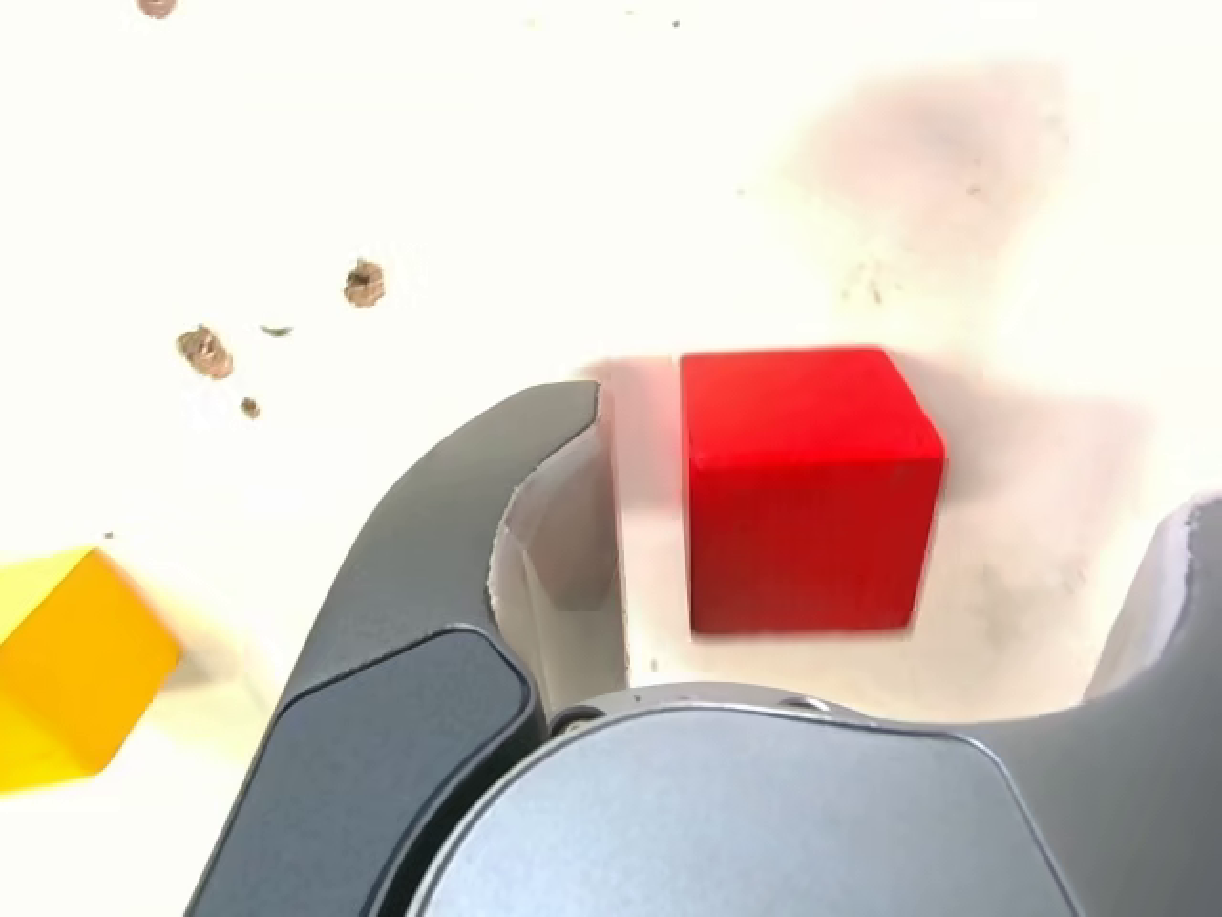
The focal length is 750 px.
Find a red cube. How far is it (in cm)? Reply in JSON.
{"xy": [812, 447], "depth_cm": 11.4}
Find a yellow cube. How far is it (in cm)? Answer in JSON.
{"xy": [86, 654], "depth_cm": 17.8}
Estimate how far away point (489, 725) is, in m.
0.06
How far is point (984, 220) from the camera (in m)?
0.13
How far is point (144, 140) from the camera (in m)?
0.13
